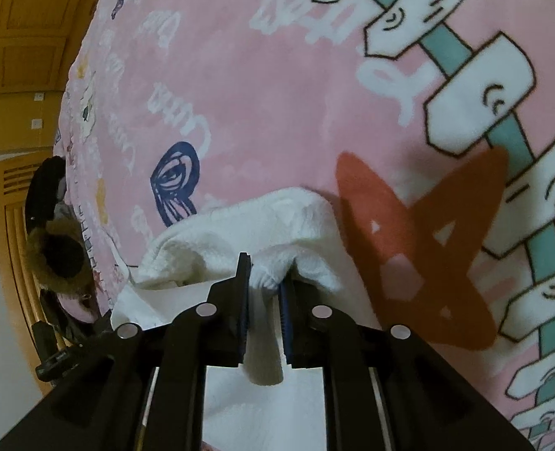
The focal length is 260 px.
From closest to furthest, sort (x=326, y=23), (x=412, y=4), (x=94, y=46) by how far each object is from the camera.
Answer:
(x=412, y=4)
(x=326, y=23)
(x=94, y=46)

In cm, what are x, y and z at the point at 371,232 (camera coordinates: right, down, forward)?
(5.6, 0.5, 14.7)

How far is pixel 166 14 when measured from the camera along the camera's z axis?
0.777 ft

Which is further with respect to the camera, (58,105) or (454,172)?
(58,105)

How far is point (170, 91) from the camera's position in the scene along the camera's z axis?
255 mm

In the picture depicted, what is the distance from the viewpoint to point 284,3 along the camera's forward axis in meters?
0.141

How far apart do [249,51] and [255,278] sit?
6.92 inches

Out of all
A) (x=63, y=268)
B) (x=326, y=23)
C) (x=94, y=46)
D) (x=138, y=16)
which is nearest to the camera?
(x=326, y=23)

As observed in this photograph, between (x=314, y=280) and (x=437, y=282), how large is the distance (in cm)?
7.8

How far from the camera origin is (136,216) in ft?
1.243

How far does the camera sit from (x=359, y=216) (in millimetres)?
149

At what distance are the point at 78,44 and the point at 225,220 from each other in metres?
1.798

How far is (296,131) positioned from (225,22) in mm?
137

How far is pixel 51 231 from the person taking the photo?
0.692 m

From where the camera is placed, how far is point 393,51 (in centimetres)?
11.0

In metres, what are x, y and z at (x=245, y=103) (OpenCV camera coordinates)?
(-0.025, -0.097, 0.187)

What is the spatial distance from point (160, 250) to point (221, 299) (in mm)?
154

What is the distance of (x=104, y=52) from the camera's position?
1.362ft

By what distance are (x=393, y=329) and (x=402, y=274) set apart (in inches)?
3.13

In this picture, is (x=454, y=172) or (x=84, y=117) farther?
(x=84, y=117)

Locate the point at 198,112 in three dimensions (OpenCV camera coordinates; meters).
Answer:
(-0.077, -0.110, 0.227)

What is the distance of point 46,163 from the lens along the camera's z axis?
0.824m

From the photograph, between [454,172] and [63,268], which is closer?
[454,172]
